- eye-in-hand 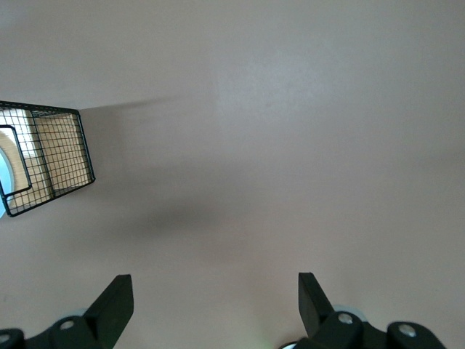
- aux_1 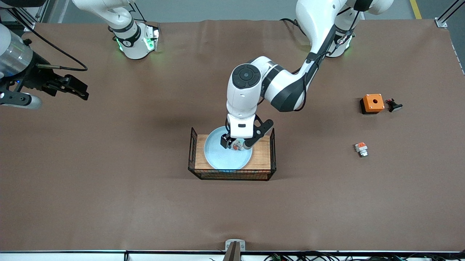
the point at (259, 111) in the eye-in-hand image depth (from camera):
59.3 cm
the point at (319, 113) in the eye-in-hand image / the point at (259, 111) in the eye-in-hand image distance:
13.0 cm
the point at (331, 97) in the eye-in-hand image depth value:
59.0 cm
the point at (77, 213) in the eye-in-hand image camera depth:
62.8 cm
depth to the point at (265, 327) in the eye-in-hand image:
69.3 cm
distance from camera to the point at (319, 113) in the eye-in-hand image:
59.6 cm
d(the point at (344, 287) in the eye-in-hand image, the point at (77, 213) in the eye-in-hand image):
64.8 cm
